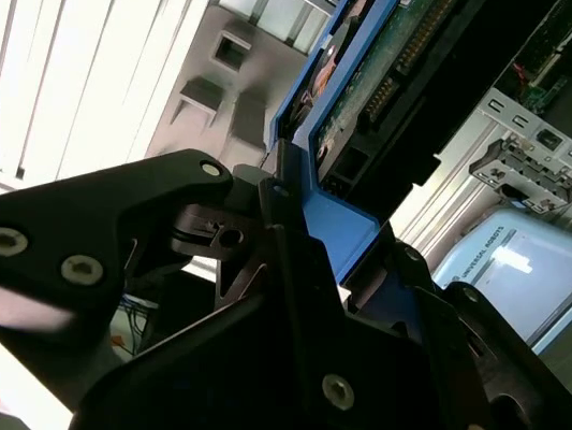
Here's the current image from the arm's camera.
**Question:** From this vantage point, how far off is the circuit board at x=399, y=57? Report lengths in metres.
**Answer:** It's roughly 0.113 metres from the lens.

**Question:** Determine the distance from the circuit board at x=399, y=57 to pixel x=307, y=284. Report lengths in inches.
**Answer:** Roughly 2.7 inches in a straight line.

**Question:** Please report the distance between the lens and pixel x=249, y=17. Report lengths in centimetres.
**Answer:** Pixel x=249, y=17 sits about 40.1 centimetres away.

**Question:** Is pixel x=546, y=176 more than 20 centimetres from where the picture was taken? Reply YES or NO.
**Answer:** YES

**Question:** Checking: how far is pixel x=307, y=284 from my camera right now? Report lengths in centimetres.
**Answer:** Somewhere near 8.5 centimetres.

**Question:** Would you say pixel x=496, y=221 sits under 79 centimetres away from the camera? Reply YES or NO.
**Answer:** YES

